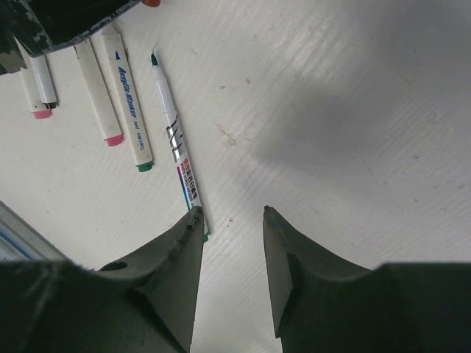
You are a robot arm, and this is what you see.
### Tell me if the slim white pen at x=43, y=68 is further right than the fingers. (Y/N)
N

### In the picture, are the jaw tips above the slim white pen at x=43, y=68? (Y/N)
N

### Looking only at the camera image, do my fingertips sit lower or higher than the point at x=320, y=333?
higher

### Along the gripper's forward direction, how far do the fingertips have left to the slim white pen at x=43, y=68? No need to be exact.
12 cm

